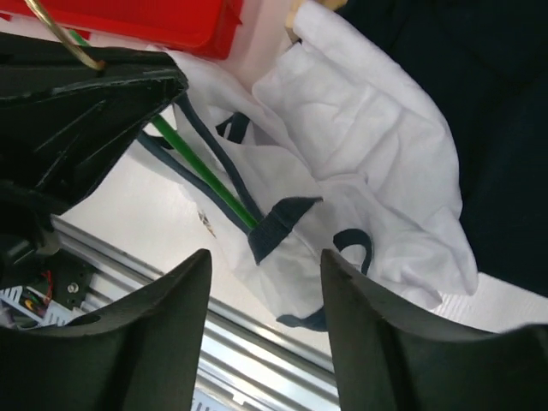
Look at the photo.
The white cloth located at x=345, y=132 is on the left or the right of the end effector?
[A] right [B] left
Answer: [A] right
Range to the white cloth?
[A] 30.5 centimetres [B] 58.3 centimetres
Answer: [A] 30.5 centimetres
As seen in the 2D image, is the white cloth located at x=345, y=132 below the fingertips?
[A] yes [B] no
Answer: [B] no
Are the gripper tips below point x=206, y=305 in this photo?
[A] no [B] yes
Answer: [A] no
